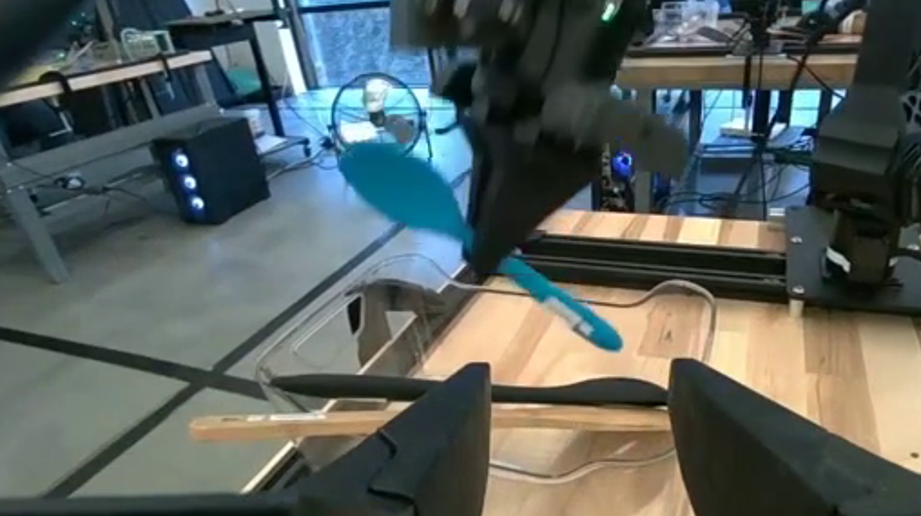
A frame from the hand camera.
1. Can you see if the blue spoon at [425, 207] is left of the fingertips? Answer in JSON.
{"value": true}
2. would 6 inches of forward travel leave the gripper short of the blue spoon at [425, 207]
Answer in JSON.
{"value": true}
